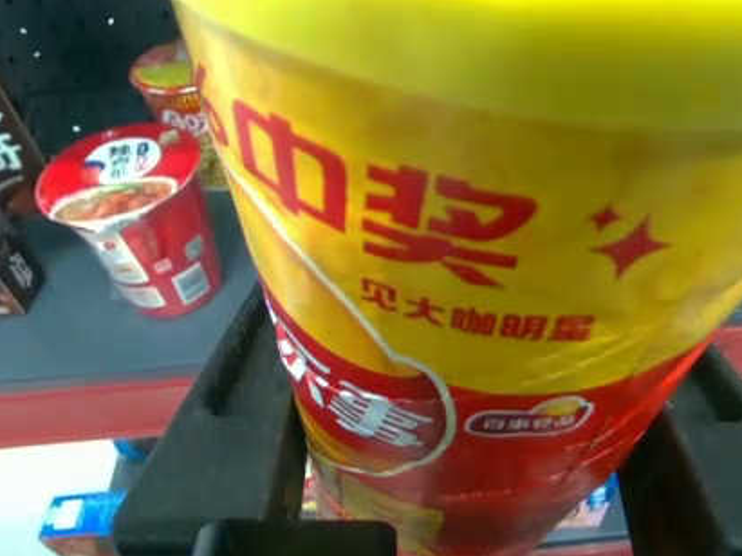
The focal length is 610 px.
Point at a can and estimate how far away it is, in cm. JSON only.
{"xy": [120, 190], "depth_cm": 34.6}
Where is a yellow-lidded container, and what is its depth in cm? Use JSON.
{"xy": [441, 188], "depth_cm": 4.5}
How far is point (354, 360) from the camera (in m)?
0.064
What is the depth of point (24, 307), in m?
0.421
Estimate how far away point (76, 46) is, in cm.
51.0
